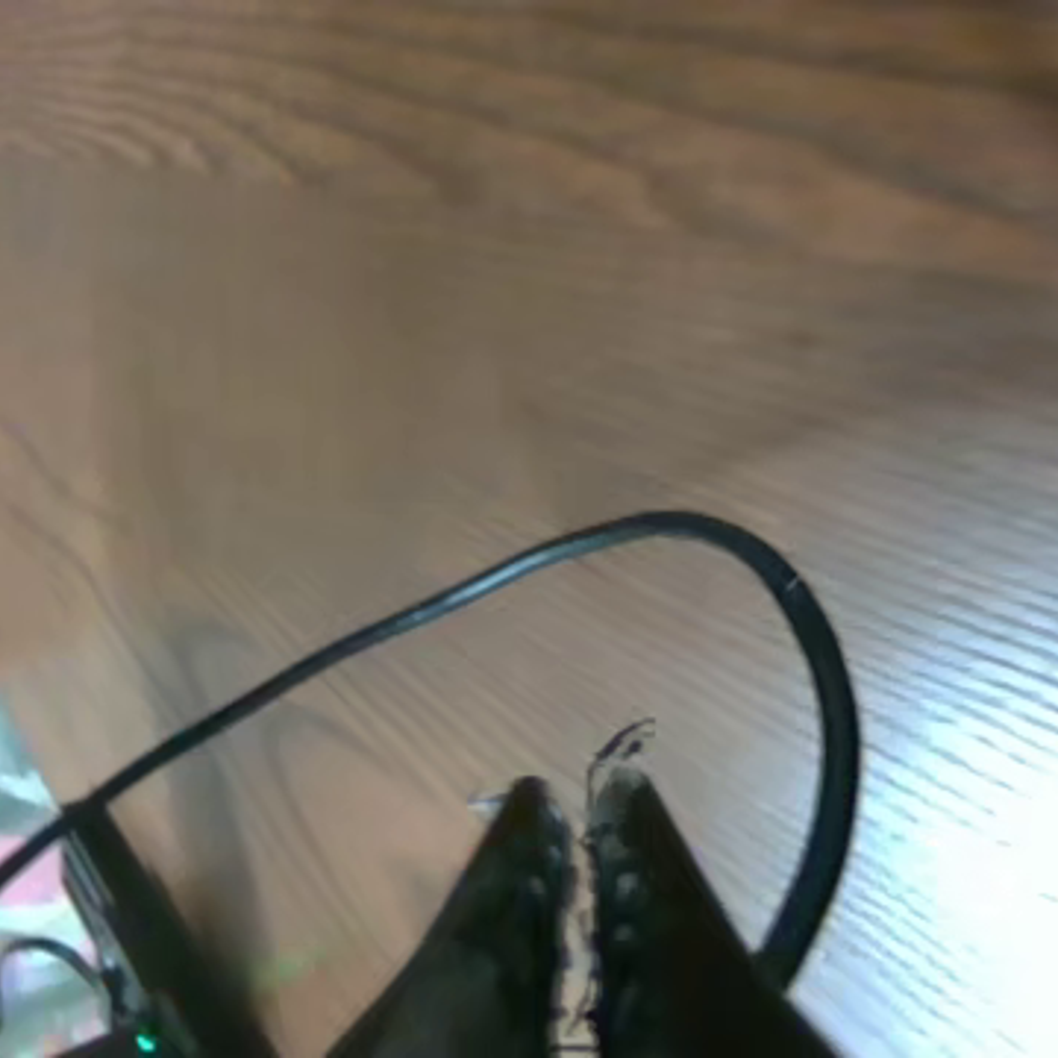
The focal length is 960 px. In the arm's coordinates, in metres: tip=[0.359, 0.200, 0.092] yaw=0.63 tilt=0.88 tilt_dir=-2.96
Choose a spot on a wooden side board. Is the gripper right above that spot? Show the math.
Wooden side board: pixel (968, 289)
Where the gripper would land: (995, 693)
Error right in the picture ~ -0.007 m
Error up in the picture ~ 0.069 m
Picture right, in the arm's axes = (cos(yaw), sin(yaw)) = (cos(0.63), sin(0.63)) = (0.808, 0.589)
Picture up, in the arm's axes = (-sin(yaw), cos(yaw)) = (-0.589, 0.808)
Move = error right * picture right + error up * picture up = -0.007 * (0.808, 0.589) + 0.069 * (-0.589, 0.808) = (-0.046, 0.052) m
Goal = tip + move = (0.359, 0.200) + (-0.046, 0.052) = (0.313, 0.252) m
Distance to move = sqrt((-0.046)**2 + 0.052**2) = 0.069 m
Lined up (within 0.02 m)? 0.069 >= 0.02, so no
